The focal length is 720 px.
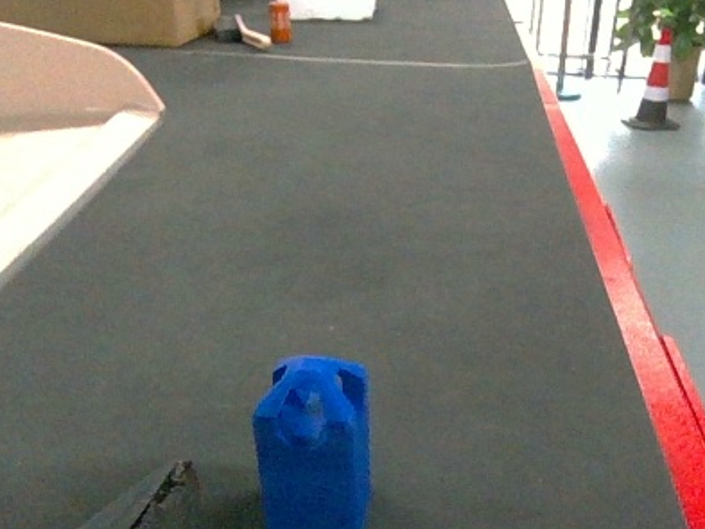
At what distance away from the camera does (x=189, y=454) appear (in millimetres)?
420

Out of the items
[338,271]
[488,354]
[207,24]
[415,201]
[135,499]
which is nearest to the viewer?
[135,499]

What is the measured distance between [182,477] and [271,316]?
457mm

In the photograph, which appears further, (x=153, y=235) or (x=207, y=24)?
(x=207, y=24)

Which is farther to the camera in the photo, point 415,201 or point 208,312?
point 415,201

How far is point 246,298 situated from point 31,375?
0.163m

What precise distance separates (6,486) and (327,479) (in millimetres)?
194

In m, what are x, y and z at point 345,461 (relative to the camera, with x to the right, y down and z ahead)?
(-0.003, 0.088, 0.320)

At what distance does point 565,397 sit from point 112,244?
1.407ft

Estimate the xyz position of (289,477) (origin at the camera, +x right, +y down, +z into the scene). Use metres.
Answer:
(-0.028, 0.098, 0.329)

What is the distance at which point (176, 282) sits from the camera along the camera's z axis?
0.615 metres

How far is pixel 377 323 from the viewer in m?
0.545

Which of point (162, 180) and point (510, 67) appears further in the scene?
point (510, 67)

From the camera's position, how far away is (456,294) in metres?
0.586

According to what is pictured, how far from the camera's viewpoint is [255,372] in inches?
19.38

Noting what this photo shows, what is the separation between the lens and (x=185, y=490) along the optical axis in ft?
0.404

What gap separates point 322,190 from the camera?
31.84 inches

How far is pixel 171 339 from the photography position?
0.535 meters

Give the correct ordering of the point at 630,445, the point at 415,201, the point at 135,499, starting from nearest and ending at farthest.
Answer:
the point at 135,499, the point at 630,445, the point at 415,201

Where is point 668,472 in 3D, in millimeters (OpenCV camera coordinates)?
(178, 118, 385)

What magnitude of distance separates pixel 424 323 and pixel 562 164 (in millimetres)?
438

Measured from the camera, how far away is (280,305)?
576 mm

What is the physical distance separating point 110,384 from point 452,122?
699 mm
